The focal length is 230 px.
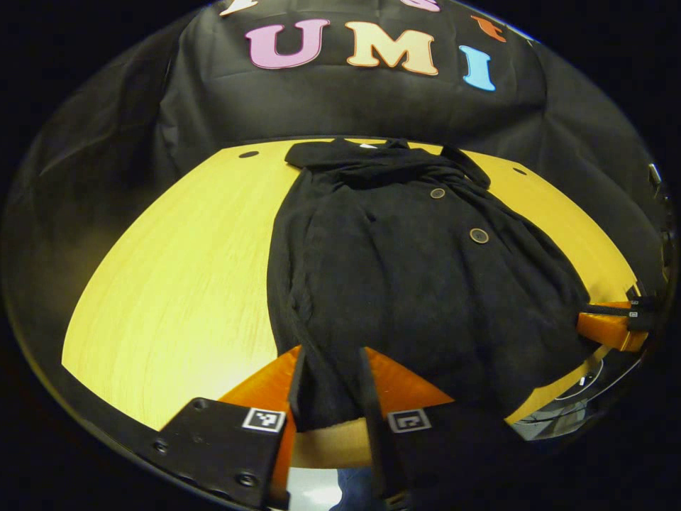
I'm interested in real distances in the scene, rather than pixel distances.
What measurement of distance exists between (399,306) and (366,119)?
0.774 m

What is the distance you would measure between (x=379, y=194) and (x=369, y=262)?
135 millimetres

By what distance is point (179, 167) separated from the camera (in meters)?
0.657

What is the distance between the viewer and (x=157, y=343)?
0.123m

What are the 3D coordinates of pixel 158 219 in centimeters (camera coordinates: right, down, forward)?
(-27.2, -6.2, 25.1)

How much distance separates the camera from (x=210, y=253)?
0.665 feet

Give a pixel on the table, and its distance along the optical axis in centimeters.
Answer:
(189, 284), 17.1 centimeters

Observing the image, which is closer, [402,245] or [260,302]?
[260,302]

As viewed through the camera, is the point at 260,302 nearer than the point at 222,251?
Yes

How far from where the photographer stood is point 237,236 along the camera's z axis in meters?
0.223

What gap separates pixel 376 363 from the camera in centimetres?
11.1

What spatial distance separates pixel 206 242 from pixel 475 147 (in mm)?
922

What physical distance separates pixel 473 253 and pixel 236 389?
8.67 inches

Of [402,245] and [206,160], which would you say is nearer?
[402,245]

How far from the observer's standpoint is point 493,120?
0.533 metres

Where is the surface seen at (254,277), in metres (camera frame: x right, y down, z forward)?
(-0.074, 0.022, 0.183)

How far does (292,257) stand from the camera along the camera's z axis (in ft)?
0.632

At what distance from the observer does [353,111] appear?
0.634 metres
